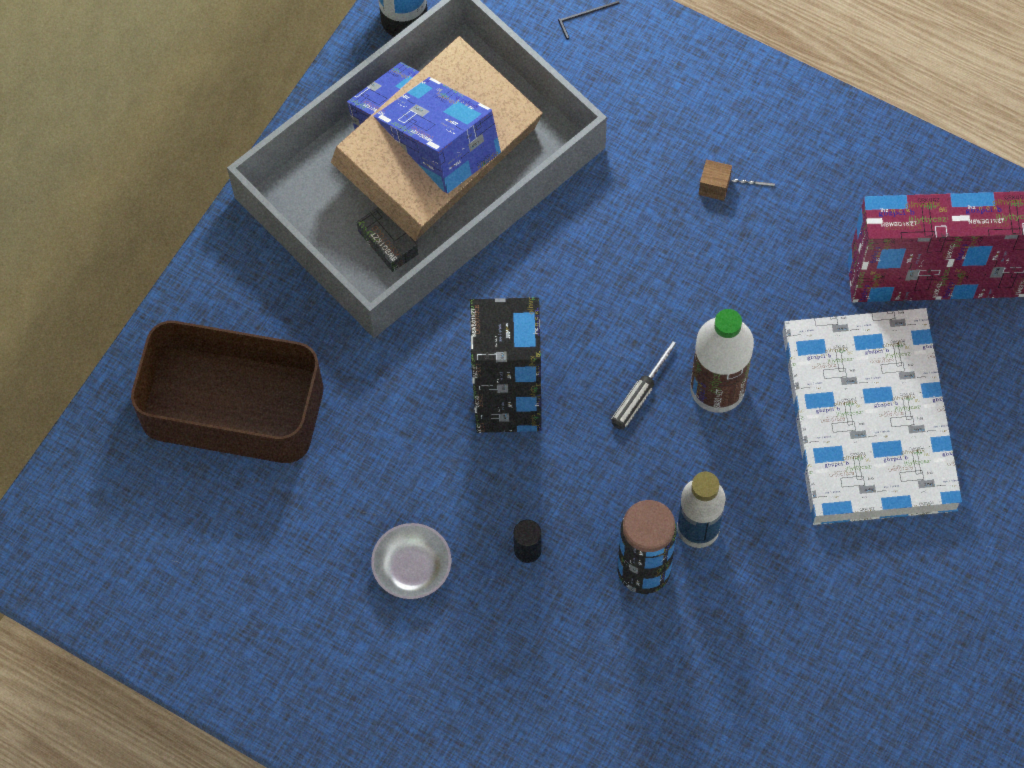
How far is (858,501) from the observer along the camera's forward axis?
2672 mm

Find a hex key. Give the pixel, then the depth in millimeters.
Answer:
[581, 14], 2970 millimeters

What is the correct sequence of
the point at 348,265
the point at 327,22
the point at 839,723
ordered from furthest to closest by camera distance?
the point at 327,22
the point at 348,265
the point at 839,723

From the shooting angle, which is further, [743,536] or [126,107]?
[126,107]

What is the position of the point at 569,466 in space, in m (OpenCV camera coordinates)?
(0.067, 0.096, 2.726)

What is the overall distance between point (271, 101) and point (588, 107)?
624 mm

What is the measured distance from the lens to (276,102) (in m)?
3.30

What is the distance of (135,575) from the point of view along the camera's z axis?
2680 millimetres

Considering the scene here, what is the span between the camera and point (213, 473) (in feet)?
8.95

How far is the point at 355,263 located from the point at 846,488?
2.127ft

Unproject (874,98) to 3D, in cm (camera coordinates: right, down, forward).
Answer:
(45.1, -35.5, 291.8)

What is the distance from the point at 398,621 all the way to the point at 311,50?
1015 mm

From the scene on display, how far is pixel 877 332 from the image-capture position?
9.045ft

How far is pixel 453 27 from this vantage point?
2957mm

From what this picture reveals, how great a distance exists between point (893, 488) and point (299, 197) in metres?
0.80

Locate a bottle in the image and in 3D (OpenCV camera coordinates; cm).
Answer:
(721,362), at (23.5, -2.4, 263.0)

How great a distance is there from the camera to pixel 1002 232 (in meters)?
2.66

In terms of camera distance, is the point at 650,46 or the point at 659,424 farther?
the point at 650,46

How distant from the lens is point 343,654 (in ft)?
8.66
